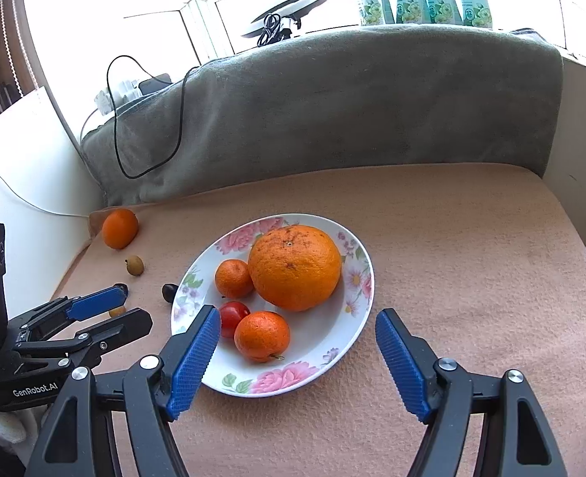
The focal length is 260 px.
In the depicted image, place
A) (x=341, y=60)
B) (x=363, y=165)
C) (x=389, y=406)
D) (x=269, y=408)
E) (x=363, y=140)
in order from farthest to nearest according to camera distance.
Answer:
(x=363, y=165) > (x=363, y=140) > (x=341, y=60) > (x=269, y=408) > (x=389, y=406)

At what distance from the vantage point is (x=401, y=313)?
0.184 m

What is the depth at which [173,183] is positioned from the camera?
0.384 meters

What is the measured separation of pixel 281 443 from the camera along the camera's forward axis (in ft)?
0.447

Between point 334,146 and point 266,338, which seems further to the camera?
point 334,146

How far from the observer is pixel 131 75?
0.350 metres

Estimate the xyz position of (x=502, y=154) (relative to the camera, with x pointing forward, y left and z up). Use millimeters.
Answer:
(241, -269, 111)

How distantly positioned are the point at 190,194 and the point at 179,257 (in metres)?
0.131

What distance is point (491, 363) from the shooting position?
0.420ft

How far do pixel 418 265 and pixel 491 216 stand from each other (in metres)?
0.110

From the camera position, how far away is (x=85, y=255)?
42.9 cm

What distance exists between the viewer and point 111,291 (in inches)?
7.28

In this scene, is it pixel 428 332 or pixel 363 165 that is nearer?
pixel 428 332

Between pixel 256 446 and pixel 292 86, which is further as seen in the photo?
pixel 292 86

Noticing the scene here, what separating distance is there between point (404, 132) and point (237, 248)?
232 mm

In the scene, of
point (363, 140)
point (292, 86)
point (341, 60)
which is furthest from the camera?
point (363, 140)

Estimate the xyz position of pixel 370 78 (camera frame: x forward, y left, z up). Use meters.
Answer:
(0.231, -0.082, 0.170)

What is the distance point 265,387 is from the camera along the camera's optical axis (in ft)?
0.491

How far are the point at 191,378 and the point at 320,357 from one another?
10.1cm

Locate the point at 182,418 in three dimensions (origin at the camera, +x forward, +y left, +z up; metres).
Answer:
(0.163, 0.092, -0.148)

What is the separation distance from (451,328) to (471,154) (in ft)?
0.748

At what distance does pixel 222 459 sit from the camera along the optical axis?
5.24 inches

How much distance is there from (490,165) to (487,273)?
0.172 meters
